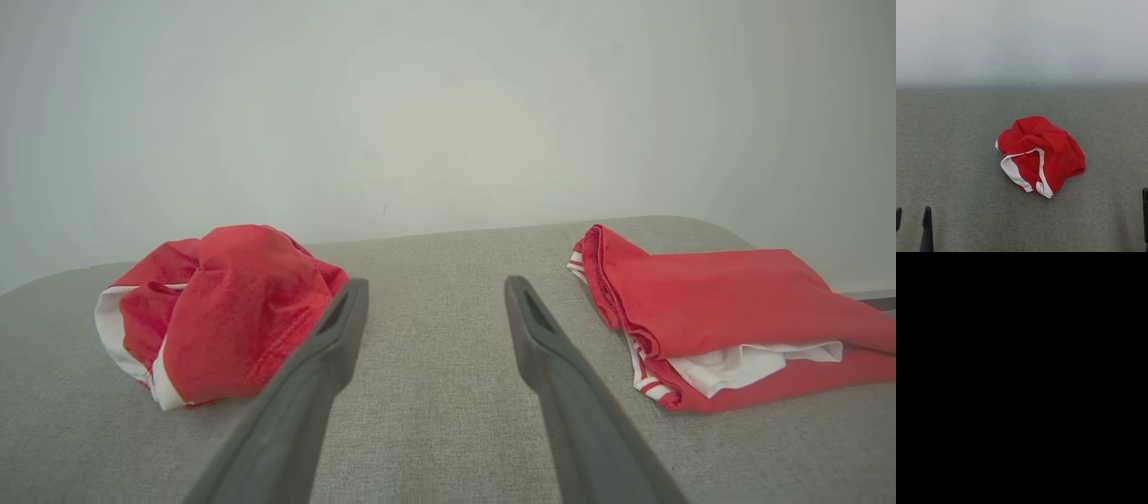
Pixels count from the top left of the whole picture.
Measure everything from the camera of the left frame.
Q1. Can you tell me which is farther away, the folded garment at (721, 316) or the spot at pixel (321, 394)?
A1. It would be the folded garment at (721, 316).

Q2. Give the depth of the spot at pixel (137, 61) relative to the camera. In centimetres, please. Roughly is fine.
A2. Looks like 50 cm.

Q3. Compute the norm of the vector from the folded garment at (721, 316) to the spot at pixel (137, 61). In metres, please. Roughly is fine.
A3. My estimate is 0.81 m.

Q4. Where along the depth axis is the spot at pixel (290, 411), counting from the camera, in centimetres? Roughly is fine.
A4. 7 cm, roughly.

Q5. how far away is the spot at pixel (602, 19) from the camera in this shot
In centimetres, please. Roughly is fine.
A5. Depth: 46 cm.

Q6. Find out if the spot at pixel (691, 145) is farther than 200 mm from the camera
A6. yep

